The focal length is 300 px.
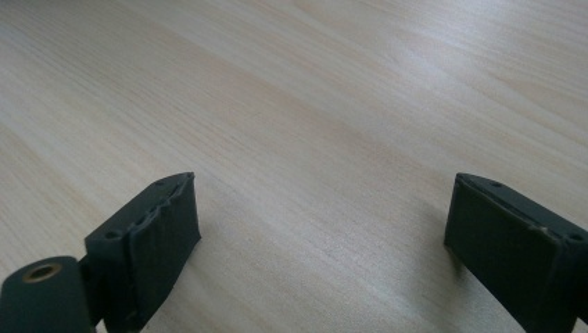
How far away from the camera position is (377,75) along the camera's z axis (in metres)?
0.137

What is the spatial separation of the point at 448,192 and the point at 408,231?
2.3cm

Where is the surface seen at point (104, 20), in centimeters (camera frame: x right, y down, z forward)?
(-9.8, -7.6, 15.6)

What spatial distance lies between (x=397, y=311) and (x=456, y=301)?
0.062 feet

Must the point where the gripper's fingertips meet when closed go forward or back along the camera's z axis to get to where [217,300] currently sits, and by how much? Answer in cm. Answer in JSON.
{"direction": "back", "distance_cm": 2.0}

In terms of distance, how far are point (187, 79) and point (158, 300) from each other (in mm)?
99

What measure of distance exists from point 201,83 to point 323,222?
8.2cm

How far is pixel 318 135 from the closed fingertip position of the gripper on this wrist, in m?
0.021

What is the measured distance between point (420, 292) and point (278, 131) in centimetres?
7.6

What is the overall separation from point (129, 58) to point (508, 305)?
0.168 m

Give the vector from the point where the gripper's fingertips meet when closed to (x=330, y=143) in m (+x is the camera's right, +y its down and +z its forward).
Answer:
(0.006, -0.015, 0.007)

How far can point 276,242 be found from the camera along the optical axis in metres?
0.101

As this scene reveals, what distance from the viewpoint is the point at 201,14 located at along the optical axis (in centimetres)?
15.8

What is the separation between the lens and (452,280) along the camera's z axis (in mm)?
95

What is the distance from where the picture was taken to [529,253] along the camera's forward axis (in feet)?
0.199

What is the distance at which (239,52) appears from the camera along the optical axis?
0.144 meters

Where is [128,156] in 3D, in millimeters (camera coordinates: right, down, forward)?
(-64, -4, 116)

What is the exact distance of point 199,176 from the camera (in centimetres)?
11.2

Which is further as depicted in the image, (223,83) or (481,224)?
(223,83)

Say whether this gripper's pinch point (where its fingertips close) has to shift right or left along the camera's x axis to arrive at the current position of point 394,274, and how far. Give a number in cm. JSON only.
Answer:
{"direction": "right", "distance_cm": 2.3}

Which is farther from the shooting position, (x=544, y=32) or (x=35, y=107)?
(x=544, y=32)

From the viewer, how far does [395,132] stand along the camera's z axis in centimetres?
12.2

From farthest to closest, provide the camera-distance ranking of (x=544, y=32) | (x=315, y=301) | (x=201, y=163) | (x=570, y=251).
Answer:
(x=544, y=32) > (x=201, y=163) > (x=315, y=301) > (x=570, y=251)

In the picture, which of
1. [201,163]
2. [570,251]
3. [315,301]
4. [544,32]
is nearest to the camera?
[570,251]

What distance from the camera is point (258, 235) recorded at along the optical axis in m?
0.102

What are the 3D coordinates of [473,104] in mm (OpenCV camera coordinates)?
(77, -26, 129)

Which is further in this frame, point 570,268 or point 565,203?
point 565,203
